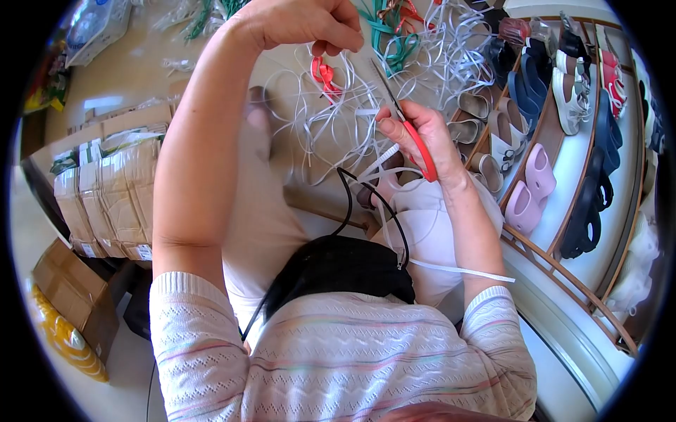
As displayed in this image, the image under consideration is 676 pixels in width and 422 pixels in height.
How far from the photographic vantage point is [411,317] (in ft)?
0.739

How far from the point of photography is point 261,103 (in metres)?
0.537

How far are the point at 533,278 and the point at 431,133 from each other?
57.1 cm

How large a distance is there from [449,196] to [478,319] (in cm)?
17.4

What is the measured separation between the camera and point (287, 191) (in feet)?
2.301

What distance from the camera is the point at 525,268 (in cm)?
44.0

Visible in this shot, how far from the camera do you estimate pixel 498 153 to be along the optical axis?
1.752 ft

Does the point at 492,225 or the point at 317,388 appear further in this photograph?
the point at 492,225

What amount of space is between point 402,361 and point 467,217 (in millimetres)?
195

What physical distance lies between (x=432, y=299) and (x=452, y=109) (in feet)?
2.272

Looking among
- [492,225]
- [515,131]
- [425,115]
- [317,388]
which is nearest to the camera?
[317,388]

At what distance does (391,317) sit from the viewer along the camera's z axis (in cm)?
22.1

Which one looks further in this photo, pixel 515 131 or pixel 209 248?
pixel 515 131

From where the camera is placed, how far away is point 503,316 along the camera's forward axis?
190 mm

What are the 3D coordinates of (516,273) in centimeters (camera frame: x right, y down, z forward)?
(50.9, 20.3, 45.5)

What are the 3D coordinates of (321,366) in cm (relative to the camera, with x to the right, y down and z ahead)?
(-1.7, 13.5, 14.2)

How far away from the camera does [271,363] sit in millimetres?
136

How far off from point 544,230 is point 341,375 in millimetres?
767

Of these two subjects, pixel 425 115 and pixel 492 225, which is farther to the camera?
pixel 492 225

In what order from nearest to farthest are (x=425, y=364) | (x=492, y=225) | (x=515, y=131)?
(x=425, y=364)
(x=492, y=225)
(x=515, y=131)

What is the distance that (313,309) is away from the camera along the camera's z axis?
0.205 metres

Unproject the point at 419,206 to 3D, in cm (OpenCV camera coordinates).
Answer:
(16.7, 0.5, 44.6)

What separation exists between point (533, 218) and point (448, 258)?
318 millimetres
